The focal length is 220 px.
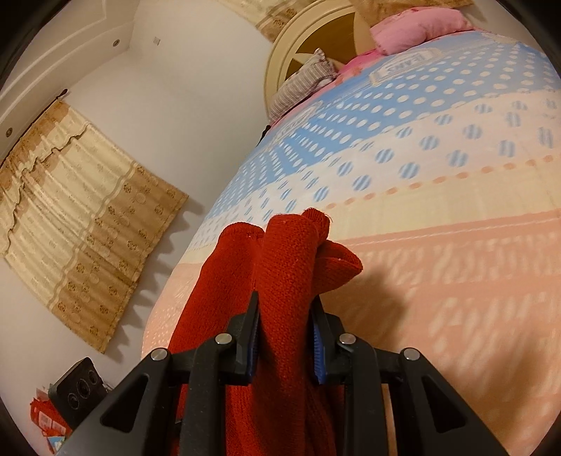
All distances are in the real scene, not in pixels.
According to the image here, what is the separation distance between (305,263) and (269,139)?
1159mm

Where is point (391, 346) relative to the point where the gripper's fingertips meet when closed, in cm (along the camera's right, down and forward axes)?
(8.1, 4.2, 0.5)

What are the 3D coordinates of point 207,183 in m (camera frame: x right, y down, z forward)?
(-0.694, -0.548, 1.881)

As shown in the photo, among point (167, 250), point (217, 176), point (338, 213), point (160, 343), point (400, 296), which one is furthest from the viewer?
point (217, 176)

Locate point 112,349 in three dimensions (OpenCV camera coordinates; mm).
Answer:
(-1373, 865, 1177)

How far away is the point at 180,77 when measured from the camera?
1.600 meters

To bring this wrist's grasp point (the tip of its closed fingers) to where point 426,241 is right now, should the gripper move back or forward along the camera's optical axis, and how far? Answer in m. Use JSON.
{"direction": "forward", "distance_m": 0.031}

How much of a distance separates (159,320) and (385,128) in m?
0.836

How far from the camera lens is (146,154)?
151.1 cm

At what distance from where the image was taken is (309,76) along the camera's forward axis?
3.541 ft

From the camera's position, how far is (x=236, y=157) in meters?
2.100

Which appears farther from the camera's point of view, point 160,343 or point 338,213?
point 160,343

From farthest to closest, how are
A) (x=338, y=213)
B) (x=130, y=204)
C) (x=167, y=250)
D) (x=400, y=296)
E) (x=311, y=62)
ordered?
(x=167, y=250) → (x=130, y=204) → (x=311, y=62) → (x=338, y=213) → (x=400, y=296)

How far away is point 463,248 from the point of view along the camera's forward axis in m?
0.127

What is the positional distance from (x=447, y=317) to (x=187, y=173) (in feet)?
6.663

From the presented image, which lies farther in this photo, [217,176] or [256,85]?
[217,176]

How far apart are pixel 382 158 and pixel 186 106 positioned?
227.1 cm

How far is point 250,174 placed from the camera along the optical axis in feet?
2.753

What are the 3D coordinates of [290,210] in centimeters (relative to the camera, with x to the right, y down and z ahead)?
(1.4, -5.7, 38.5)

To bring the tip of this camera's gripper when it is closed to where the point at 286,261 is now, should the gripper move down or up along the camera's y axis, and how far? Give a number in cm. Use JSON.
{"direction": "up", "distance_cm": 2.7}

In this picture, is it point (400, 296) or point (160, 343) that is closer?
point (400, 296)

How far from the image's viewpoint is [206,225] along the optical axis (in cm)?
86.6

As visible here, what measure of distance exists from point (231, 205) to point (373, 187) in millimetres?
576

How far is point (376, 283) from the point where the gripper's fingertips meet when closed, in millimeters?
98

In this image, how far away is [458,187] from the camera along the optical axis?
0.155m

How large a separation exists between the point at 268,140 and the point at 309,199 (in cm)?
90.8

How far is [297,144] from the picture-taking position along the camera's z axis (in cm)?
62.8
